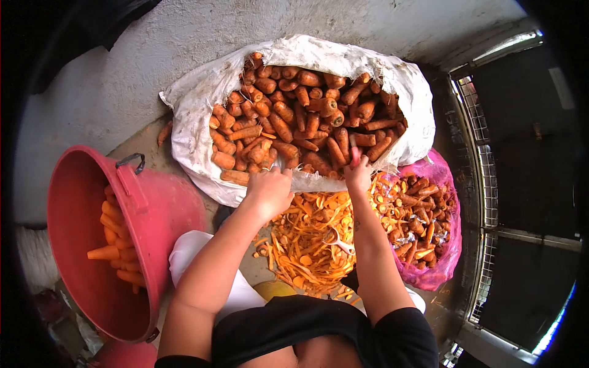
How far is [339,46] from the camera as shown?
19.64 inches

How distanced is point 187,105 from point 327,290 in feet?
3.202

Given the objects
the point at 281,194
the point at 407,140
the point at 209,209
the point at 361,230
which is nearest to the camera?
the point at 281,194

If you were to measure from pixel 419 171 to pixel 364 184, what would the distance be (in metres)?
0.414

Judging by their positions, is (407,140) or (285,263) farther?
(285,263)

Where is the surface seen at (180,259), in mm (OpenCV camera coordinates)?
(-212, 116, 264)

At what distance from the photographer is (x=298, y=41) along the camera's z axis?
0.460 m

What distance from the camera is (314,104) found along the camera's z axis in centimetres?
58.0

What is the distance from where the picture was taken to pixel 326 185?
649 millimetres

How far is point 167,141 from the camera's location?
2.117 ft

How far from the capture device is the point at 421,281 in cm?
75.1

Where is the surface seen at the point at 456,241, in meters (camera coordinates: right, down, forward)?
(0.851, 0.264, 0.742)

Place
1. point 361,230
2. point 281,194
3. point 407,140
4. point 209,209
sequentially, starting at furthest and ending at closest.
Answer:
point 209,209 > point 407,140 > point 361,230 > point 281,194

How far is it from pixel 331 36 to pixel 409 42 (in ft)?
1.859

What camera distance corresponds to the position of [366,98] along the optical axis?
0.598m

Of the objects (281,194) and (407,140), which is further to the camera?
(407,140)

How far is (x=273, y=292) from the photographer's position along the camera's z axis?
665mm

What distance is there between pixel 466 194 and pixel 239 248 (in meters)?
1.691

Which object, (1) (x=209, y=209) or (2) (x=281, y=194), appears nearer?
(2) (x=281, y=194)

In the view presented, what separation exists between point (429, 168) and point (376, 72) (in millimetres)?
514

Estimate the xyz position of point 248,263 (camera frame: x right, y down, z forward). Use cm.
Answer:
(-23.0, 30.7, 75.7)

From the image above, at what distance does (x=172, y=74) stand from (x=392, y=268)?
0.824 meters

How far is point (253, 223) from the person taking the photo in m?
0.262
